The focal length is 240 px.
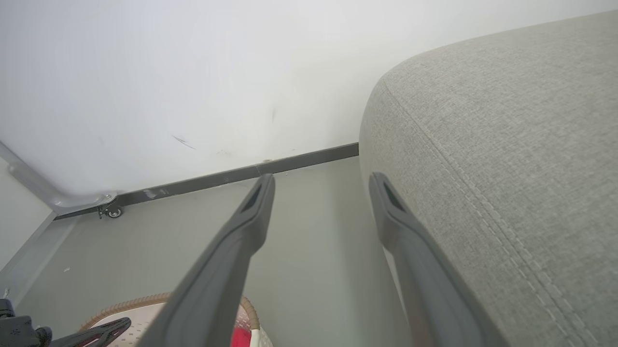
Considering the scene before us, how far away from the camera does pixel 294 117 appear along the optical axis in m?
0.637

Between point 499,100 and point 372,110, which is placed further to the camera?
point 372,110

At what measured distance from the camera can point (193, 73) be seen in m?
0.543

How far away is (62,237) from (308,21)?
98.1cm

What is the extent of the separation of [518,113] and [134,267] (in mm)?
796

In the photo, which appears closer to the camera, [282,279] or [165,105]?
[282,279]

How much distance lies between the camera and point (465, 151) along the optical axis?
0.591ft

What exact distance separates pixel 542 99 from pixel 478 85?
2.04 inches

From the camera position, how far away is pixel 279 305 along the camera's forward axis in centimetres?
47.7

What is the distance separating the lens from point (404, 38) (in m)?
0.525

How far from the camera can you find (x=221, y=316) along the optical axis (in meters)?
0.063

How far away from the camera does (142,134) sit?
63.3 centimetres

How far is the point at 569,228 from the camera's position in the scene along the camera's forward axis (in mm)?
120

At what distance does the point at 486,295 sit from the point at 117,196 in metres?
0.957

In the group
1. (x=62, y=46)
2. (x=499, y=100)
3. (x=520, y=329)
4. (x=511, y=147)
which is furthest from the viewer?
(x=62, y=46)

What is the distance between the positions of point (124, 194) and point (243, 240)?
2.985ft

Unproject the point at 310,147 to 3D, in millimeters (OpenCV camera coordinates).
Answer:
(-9, -130, 710)

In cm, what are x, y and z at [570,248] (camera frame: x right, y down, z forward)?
(13.1, 3.0, 11.6)

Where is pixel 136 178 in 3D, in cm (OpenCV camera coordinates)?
(-55.6, -4.1, 72.9)

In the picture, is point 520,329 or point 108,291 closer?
point 520,329

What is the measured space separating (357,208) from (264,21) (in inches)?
18.43

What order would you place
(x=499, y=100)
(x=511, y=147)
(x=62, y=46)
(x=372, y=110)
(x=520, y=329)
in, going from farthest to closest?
(x=62, y=46) > (x=372, y=110) > (x=499, y=100) > (x=511, y=147) > (x=520, y=329)

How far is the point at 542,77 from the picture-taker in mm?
182
